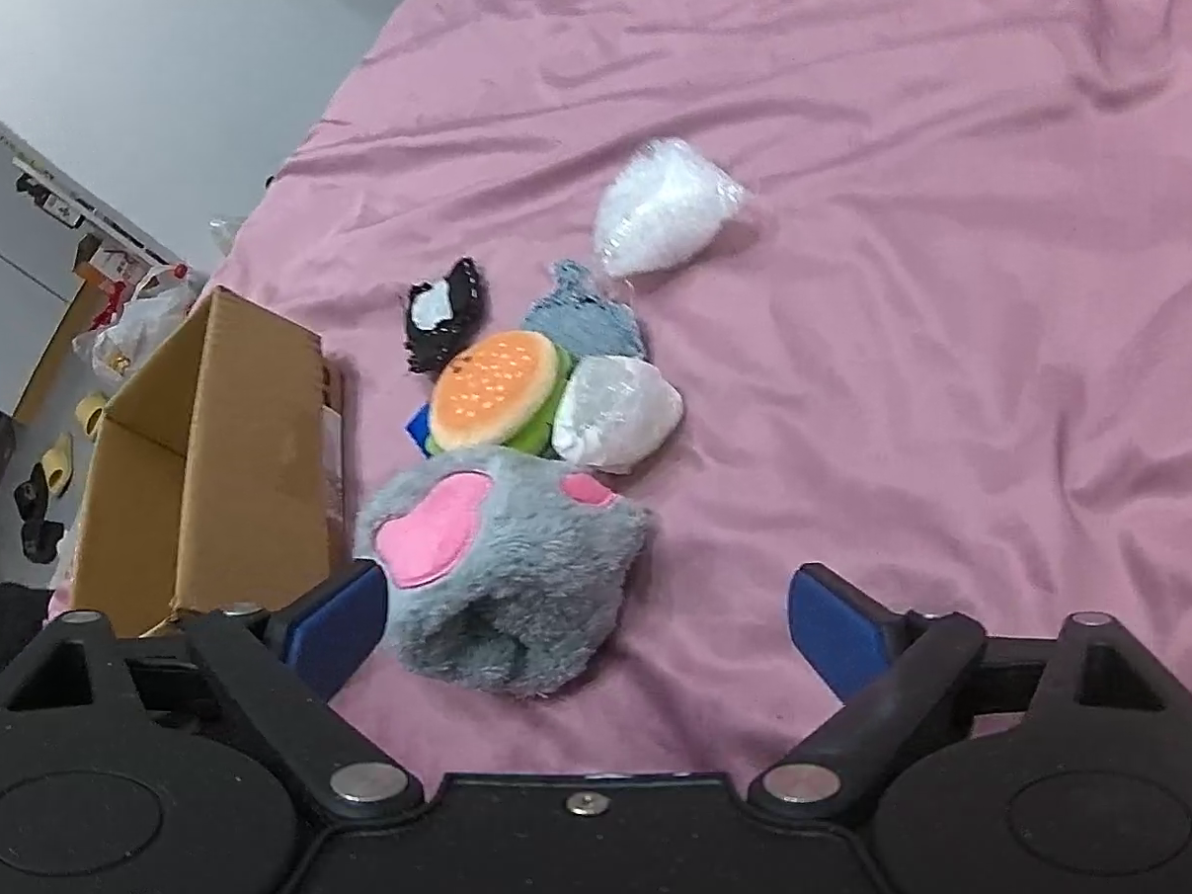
Operator: Planning a pinch grasp: is the white bag narrower than the 2 inches finger gap? Format: JSON
Robot: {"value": false}
Operator: distance between the bed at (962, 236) and the burger plush at (503, 389) in inches? Format: JSON
Robot: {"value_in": 7.3}
Operator: Please give distance of the cardboard box at (221, 453) from the white bag at (666, 216). In inches, please. Format: JSON
Robot: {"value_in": 8.7}
Operator: camera to the grey plush paw distance pls
In inches, please. Format: JSON
Robot: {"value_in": 8.3}
